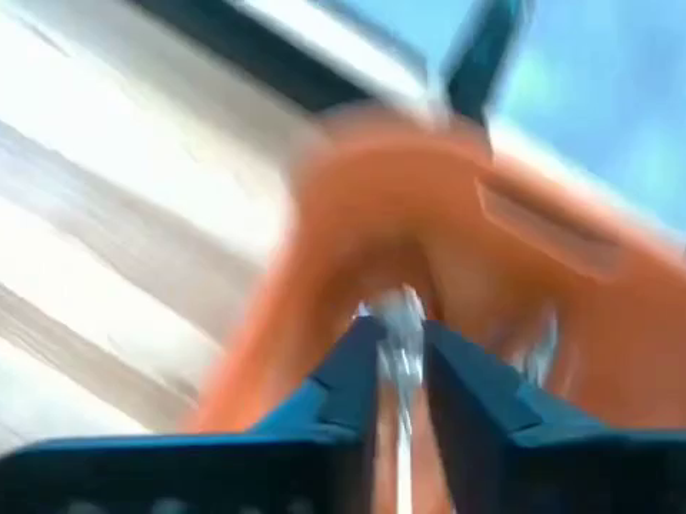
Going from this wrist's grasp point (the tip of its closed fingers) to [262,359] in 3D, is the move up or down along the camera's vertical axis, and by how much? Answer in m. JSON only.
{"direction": "down", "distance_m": 0.021}

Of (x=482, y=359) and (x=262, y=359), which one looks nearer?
(x=482, y=359)

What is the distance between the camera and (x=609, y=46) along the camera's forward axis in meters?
0.20

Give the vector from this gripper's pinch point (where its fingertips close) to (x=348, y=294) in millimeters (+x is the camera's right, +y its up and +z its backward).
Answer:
(-14, 4, -69)

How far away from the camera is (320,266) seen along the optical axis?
0.17 m

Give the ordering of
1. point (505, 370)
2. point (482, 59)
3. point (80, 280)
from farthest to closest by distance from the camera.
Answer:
point (80, 280) → point (482, 59) → point (505, 370)

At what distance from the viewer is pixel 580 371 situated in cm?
17.6

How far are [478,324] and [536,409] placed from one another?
4.88 inches

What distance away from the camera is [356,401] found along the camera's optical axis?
65mm

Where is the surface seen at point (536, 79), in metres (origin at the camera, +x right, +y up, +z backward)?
(0.087, 0.080, -0.203)

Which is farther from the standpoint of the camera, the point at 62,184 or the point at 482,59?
the point at 62,184

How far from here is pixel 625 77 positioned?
0.20 m

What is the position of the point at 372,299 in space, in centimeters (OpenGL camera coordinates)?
(1.1, -1.6, -17.4)

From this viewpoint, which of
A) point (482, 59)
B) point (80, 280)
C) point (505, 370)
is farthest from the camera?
point (80, 280)

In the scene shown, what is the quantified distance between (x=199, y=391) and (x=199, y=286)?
0.04 meters

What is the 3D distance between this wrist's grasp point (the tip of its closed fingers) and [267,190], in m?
0.10

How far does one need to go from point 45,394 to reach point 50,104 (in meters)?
0.11

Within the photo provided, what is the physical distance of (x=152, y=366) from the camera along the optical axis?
0.605 ft

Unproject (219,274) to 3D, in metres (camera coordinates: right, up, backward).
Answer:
(-0.049, -0.007, -0.187)

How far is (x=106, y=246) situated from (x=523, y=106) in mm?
187

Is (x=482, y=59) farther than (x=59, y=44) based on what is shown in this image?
No

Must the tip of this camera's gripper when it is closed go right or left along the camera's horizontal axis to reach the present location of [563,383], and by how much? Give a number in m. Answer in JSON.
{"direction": "right", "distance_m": 0.071}

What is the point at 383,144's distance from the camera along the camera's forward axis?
0.415 feet

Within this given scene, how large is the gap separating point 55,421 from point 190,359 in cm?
5.6

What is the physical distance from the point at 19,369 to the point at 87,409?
3.0 centimetres

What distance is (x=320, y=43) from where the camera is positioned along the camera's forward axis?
0.18m

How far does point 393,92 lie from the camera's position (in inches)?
7.12
